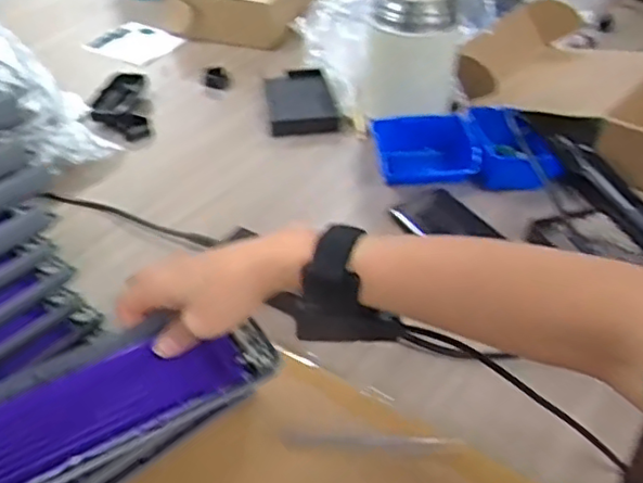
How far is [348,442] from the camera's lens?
49.5 cm

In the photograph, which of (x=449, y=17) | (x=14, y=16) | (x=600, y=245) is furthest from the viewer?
(x=14, y=16)

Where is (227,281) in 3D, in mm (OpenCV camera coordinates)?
(-59, 25, 417)

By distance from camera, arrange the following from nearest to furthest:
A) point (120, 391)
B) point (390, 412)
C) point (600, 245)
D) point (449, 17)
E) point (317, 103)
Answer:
point (120, 391) → point (390, 412) → point (600, 245) → point (449, 17) → point (317, 103)

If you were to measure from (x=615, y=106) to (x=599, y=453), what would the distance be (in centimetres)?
60.2

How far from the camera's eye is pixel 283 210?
82.8cm

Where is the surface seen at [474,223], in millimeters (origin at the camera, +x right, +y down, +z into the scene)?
(161, -19, 728)

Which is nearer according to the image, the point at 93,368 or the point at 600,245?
the point at 93,368

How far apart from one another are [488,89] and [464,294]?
55.2cm

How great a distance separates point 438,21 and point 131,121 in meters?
0.396

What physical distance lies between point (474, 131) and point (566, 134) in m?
0.111

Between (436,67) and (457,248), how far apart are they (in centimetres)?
56.6

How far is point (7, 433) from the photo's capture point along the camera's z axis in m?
0.428

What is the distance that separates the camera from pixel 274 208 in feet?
2.735

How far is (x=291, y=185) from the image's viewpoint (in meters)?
0.831

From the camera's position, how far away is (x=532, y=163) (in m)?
0.752

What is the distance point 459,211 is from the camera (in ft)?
2.418

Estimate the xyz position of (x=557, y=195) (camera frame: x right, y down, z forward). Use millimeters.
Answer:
(255, -49, 753)

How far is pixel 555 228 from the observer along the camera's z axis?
69.7 centimetres

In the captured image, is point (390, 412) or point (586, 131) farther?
point (586, 131)

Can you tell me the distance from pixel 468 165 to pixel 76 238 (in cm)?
43.5

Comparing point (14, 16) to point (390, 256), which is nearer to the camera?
point (390, 256)

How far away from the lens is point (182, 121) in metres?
0.922
